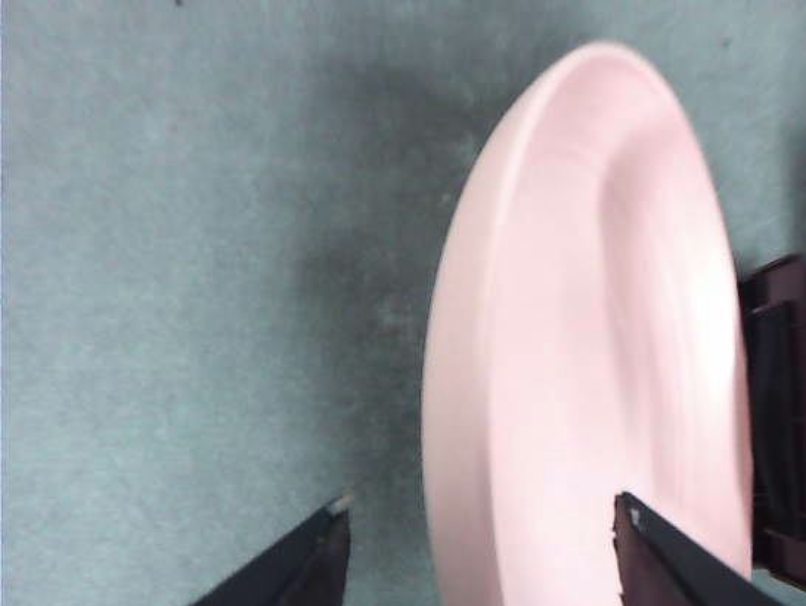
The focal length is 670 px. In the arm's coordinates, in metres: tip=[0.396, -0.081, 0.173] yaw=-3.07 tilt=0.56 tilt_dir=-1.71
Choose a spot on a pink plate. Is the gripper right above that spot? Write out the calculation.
Pink plate: pixel (585, 368)
Where the gripper would land: (489, 516)
Error right in the picture ≈ 0.047 m
Error up in the picture ≈ 0.045 m
Picture right, in the arm's axes = (cos(yaw), sin(yaw)) = (cos(-3.07), sin(-3.07)) = (-0.997, -0.072)
Picture up, in the arm's axes = (-sin(yaw), cos(yaw)) = (0.072, -0.997)
Move = error right · picture right + error up · picture up = 0.047 · (-0.997, -0.072) + 0.045 · (0.072, -0.997) = (-0.044, -0.048) m
New position = tip + move = (0.396, -0.081) + (-0.044, -0.048) = (0.352, -0.129) m
Distance to move = √((-0.044)² + (-0.048)²) = 0.065 m
Lined up (within 0.02 m)? 0.065 ≥ 0.02, so no
